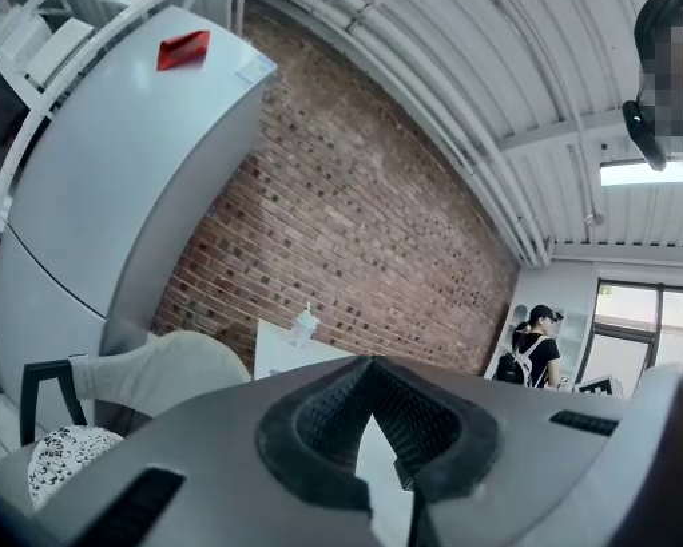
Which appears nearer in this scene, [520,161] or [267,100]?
[267,100]

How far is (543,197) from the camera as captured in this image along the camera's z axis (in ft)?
4.905

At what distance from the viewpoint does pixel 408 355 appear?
1.582 m

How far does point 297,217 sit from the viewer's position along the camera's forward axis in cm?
110.9

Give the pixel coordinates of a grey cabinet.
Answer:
(126,185)

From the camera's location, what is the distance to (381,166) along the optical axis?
1.264 m

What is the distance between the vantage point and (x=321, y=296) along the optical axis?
1.226m

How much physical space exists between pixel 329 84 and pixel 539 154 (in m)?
1.920

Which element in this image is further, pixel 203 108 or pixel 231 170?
pixel 231 170

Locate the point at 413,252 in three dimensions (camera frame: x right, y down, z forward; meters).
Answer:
(0.550, -0.161, 1.466)

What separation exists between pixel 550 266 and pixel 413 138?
8.666 ft

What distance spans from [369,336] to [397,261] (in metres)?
0.576

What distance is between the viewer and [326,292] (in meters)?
1.237

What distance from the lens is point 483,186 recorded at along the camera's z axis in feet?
4.998

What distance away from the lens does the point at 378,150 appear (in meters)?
1.239

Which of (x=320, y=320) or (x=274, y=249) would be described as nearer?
(x=274, y=249)

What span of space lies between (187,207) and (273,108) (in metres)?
0.798

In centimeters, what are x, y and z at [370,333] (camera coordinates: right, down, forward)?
(20.3, 43.1, 140.2)
